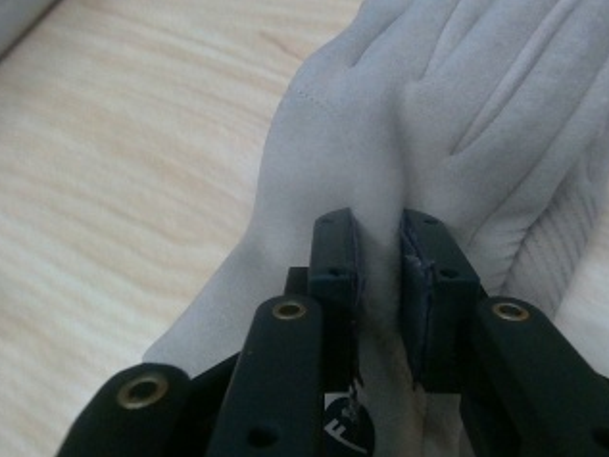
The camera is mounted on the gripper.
Operator: Find the real distance, not the image one, between the point at (106, 302) and the beige glove at (463, 121). In centimeters, please.
Robot: 13.2 cm.
Operator: Report the depth value at the point at (415, 419). In centimeters, please.
Robot: 8.9 cm.
Operator: Is the point at (584, 329) farther from the camera than the beige glove at (463, 121)?
Robot: No.
Operator: Depth estimate for the point at (586, 83), please. In centimeters, please.
Robot: 12.2 cm.
Operator: Estimate the distance that separates the point at (275, 329) and the point at (584, 329). In centimeters, please.
Robot: 8.9 cm.
Operator: Which one's nearer, the point at (446, 73) or the point at (275, 329)?
Robot: The point at (275, 329).
Operator: Checking: how far is the point at (492, 72) from my camera right now (centimeters)?
Robot: 13.4 cm.
Operator: distance from camera to the point at (106, 302) (centimeters)?
Robot: 14.7 cm.
